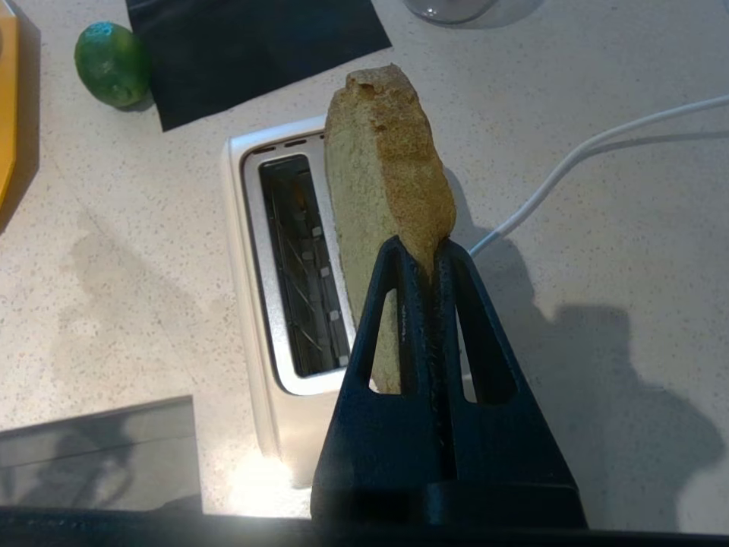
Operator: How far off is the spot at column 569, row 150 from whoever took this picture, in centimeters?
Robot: 46.1 cm
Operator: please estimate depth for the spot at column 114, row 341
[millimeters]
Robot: 431 mm
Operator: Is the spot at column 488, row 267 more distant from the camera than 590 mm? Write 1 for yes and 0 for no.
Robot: 0
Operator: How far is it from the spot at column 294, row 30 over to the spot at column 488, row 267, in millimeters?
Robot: 318 mm
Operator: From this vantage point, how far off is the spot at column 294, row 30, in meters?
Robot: 0.514 m
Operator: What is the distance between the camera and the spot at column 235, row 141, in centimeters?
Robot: 29.9 cm
